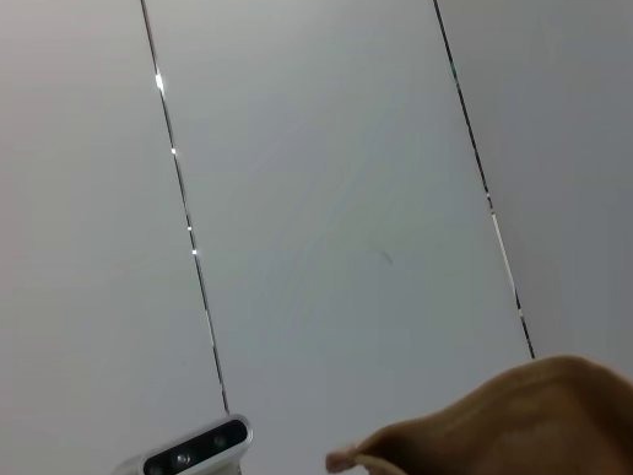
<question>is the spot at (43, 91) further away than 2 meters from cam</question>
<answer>nope</answer>
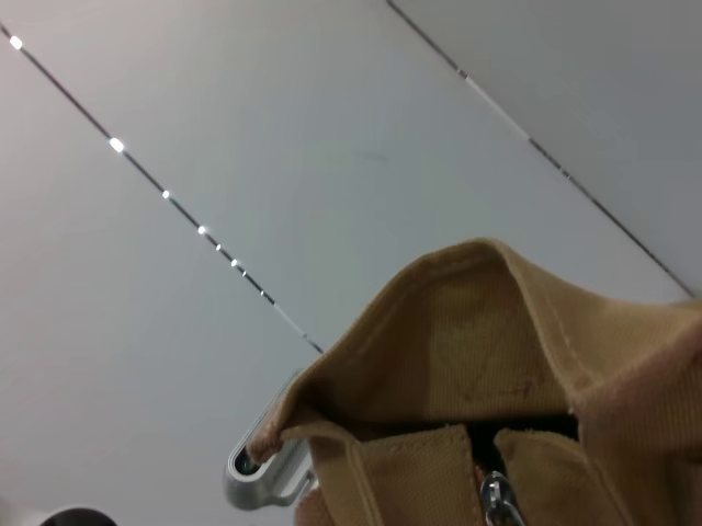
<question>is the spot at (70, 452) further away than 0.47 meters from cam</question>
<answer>yep</answer>
